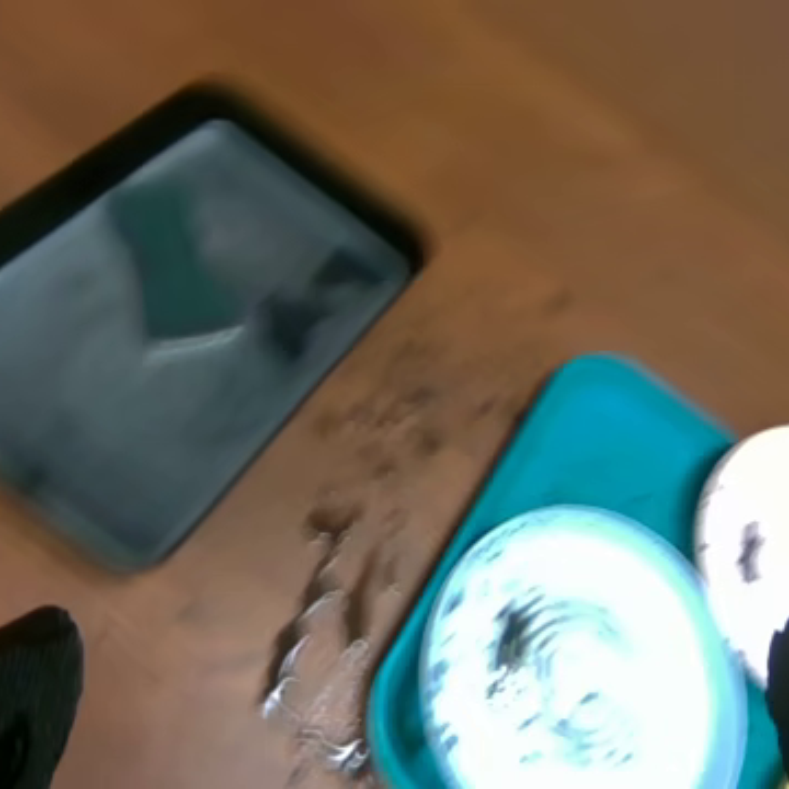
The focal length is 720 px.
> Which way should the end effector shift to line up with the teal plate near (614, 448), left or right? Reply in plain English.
Relative to my fingers, the teal plate near (614, 448) is on my right.
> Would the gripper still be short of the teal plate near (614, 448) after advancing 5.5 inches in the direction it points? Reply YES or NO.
YES
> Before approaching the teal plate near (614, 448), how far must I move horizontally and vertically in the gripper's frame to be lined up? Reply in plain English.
To center the teal plate near (614, 448) on the tool axis, the gripper moves 4.9 inches right and 6.4 inches down.
